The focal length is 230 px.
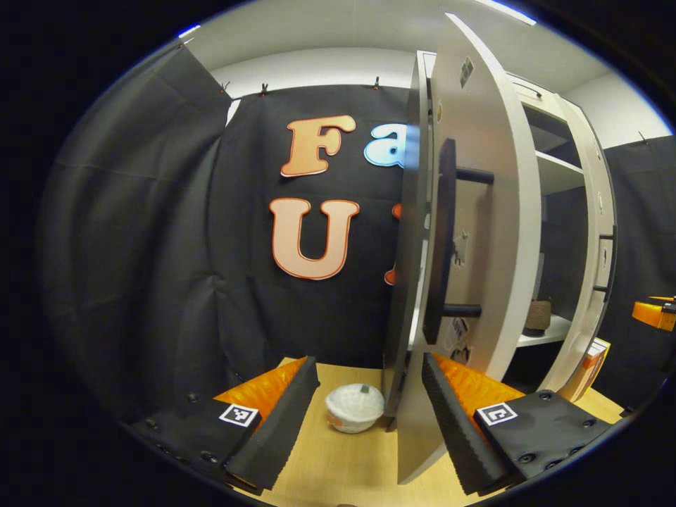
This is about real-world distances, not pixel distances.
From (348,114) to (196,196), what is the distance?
0.633 m

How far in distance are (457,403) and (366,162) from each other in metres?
0.729

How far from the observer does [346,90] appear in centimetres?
70.5

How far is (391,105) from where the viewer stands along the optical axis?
67.5cm

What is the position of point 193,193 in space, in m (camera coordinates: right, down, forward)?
(-0.502, -0.228, 0.635)

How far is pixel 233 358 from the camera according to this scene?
732 mm

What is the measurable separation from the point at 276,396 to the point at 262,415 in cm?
1.8

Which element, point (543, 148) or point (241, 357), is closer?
point (543, 148)

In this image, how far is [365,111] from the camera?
686mm

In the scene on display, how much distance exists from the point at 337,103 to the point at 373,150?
0.309 meters

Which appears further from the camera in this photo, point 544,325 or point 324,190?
point 324,190

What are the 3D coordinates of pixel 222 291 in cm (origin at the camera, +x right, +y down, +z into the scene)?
(-41.0, 14.8, 70.7)

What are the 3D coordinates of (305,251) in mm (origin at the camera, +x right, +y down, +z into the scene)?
(-107, -9, 724)

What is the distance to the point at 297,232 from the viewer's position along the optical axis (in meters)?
0.717

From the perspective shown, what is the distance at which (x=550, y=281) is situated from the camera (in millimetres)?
502

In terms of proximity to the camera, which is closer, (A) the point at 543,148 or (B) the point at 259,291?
(A) the point at 543,148

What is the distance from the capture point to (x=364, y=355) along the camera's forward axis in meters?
0.772

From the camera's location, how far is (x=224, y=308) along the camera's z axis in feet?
2.334

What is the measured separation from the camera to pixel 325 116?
2.300 feet

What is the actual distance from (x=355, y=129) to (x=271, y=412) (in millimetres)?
833

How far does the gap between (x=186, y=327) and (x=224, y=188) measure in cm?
54.6
